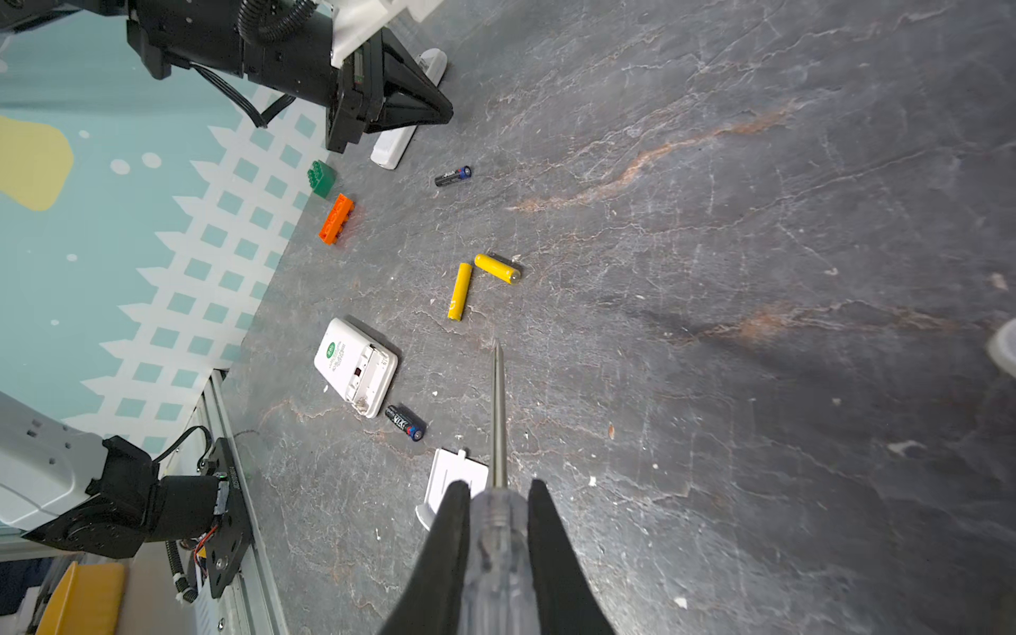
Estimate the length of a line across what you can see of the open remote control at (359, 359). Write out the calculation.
Real span ≈ 5.6 cm
Edge pixels: (337, 392), (373, 340)
Span in the image = √((373 − 337)² + (392 − 340)²) = 63 px
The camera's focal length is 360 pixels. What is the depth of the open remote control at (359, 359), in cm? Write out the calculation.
Distance from the camera = focal length × real span ÷ span in the image = 360 × 5.6 ÷ 63 = 32.0 cm
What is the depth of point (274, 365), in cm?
48.3
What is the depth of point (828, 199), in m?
0.15
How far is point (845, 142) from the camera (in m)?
0.16
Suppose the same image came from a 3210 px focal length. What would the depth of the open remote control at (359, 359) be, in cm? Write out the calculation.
Distance from the camera = focal length × real span ÷ span in the image = 3210 × 5.6 ÷ 63 = 285.3 cm
